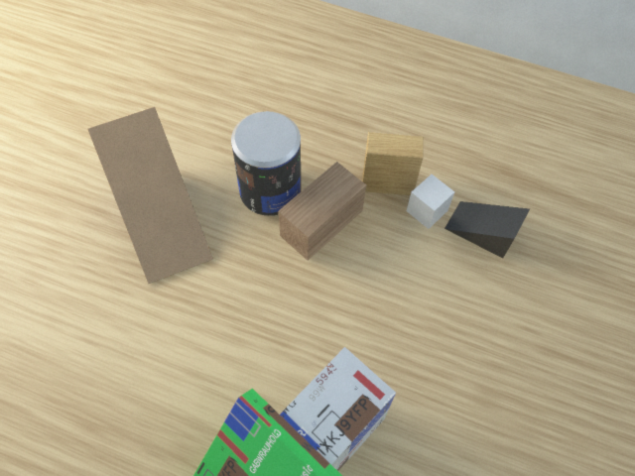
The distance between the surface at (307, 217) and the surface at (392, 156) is 4.6 in.
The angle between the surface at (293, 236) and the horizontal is 90°.
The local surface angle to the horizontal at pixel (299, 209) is 0°.
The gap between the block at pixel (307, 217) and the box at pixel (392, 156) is 0.7 in.
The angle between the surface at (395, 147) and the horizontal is 0°.
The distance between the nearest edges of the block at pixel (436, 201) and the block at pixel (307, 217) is 2.1 in.
